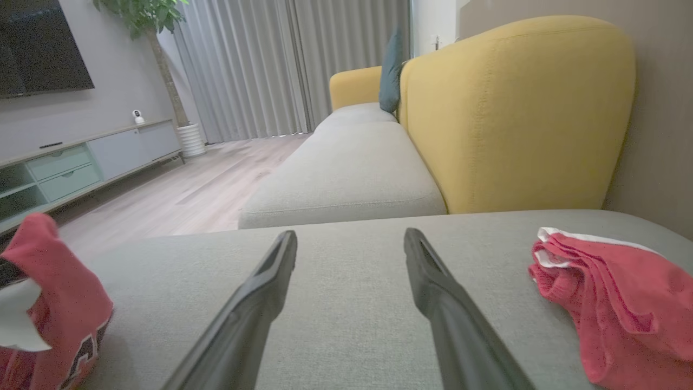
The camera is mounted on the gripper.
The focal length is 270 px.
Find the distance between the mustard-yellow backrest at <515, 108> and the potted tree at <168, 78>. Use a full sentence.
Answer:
Between the mustard-yellow backrest at <515, 108> and the potted tree at <168, 78>, the distance is 3642 millimetres.
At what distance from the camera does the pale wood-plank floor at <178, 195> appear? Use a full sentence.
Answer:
The range from the camera to the pale wood-plank floor at <178, 195> is 1974 millimetres.
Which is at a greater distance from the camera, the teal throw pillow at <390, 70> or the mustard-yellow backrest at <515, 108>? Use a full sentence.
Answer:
Out of the teal throw pillow at <390, 70> and the mustard-yellow backrest at <515, 108>, the one further from the camera is the teal throw pillow.
